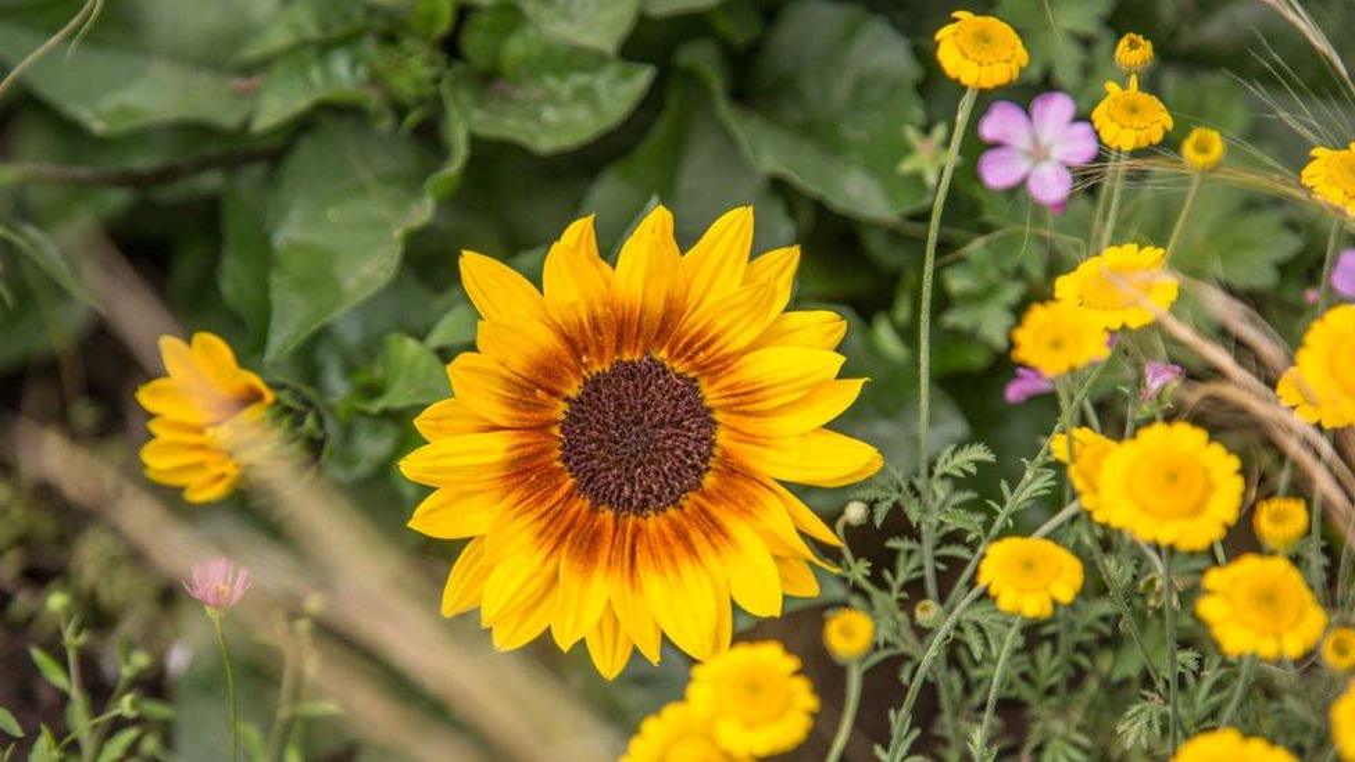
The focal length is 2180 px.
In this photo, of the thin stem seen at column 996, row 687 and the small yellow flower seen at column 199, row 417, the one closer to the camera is the thin stem.
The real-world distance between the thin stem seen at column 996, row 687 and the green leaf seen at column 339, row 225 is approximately 274 mm.
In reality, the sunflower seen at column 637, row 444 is 116 mm wide.
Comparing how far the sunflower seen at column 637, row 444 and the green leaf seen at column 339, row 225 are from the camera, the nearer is the sunflower.
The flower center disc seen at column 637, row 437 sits 545 mm from the camera.
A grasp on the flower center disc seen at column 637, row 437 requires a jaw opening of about 38 mm.
